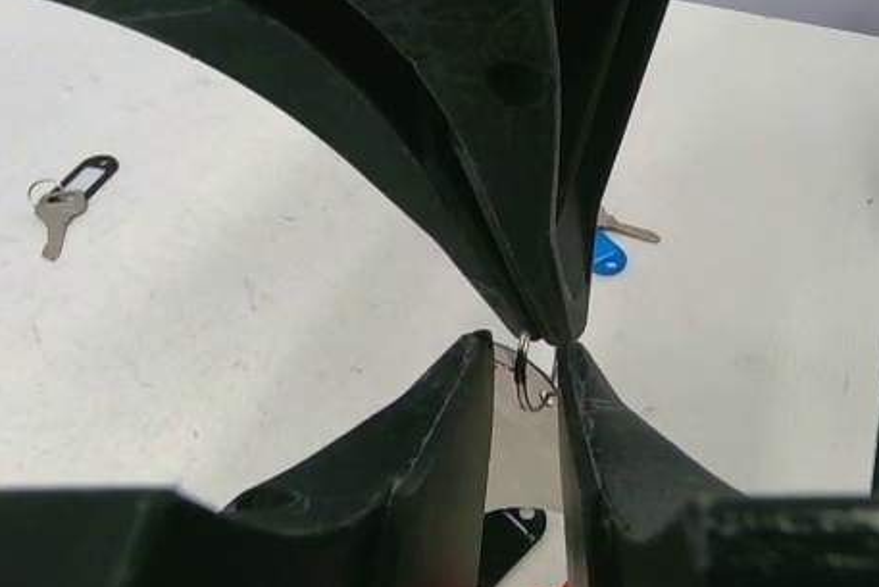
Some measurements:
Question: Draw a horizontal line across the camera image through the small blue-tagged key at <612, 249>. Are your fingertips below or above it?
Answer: Below.

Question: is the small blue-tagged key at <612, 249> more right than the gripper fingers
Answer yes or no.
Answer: Yes.

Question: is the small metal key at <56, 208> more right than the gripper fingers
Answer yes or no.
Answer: No.

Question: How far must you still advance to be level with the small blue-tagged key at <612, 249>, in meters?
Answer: 0.176 m.

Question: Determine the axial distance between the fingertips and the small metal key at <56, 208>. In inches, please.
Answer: 8.0 in.

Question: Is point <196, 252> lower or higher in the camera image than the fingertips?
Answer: Higher.

